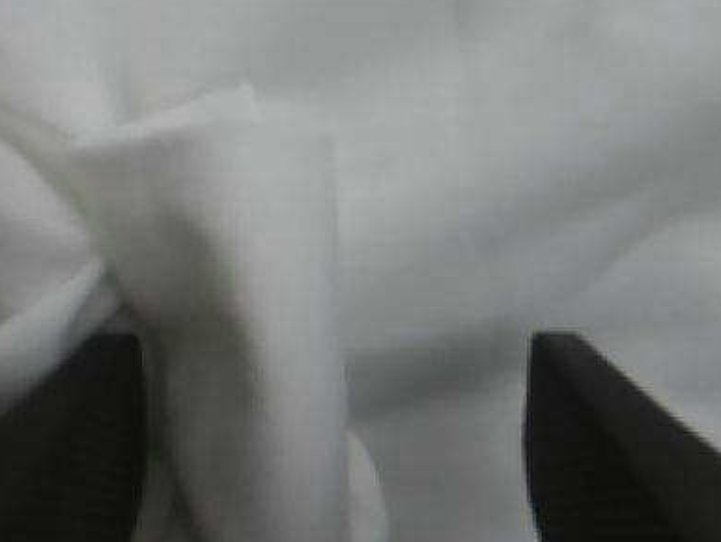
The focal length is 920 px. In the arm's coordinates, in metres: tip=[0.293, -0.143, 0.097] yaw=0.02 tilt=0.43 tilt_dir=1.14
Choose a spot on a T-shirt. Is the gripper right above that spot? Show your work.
T-shirt: at (230, 240)
Spot straight below the gripper: (322, 374)
Offset right in the image: about -0.014 m
Offset up in the image: about 0.020 m
Image right, in the arm's axes = (cos(yaw), sin(yaw)) = (cos(0.02), sin(0.02)) = (1.000, 0.020)
Image up, in the arm's axes = (-sin(yaw), cos(yaw)) = (-0.020, 1.000)
Move = offset right * image right + offset up * image up = -0.014 * (1.000, 0.020) + 0.020 * (-0.020, 1.000) = (-0.014, 0.020) m
New position = tip + move = (0.293, -0.143) + (-0.014, 0.020) = (0.279, -0.123) m
Distance to move = sqrt((-0.014)^2 + 0.020^2) = 0.024 m
Lined up (within 0.02 m)? 0.024 >= 0.02, so no
